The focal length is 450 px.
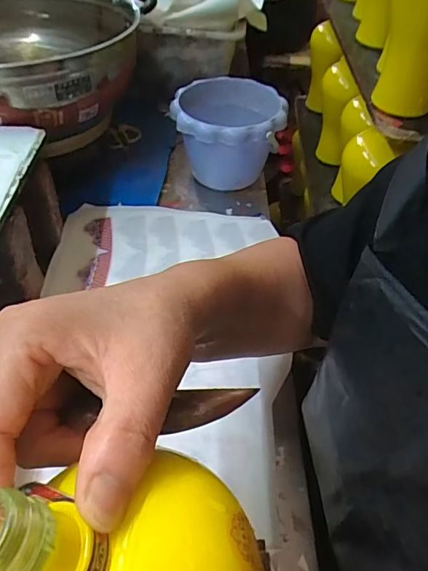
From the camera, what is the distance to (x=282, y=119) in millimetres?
601

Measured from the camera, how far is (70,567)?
13.0cm

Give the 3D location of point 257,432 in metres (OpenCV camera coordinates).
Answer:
(0.040, 0.136, 0.413)

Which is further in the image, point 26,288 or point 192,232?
point 192,232

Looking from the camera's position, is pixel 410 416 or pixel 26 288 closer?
pixel 410 416

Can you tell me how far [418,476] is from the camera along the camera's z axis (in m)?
0.23

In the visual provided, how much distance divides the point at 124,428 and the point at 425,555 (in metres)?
0.18

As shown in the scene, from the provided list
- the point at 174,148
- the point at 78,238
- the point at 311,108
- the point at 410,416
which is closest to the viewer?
the point at 410,416

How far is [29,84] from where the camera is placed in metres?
0.49

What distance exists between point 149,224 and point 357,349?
40.9cm

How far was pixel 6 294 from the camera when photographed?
1.506 feet

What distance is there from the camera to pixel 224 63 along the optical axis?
2.665 feet

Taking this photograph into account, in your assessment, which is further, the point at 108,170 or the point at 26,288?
the point at 108,170

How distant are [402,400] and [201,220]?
1.410 feet

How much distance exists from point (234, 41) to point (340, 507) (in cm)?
75.2

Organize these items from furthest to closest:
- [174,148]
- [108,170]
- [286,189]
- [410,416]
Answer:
[286,189], [174,148], [108,170], [410,416]

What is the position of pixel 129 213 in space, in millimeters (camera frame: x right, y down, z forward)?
(-118, -100, 622)

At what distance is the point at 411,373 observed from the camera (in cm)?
23.2

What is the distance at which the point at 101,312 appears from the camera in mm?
182

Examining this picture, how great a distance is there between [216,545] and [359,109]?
680 mm

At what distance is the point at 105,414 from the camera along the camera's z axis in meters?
0.15

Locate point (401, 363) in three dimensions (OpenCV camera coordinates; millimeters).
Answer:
(99, 41, 237)

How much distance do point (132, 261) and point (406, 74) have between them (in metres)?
0.39
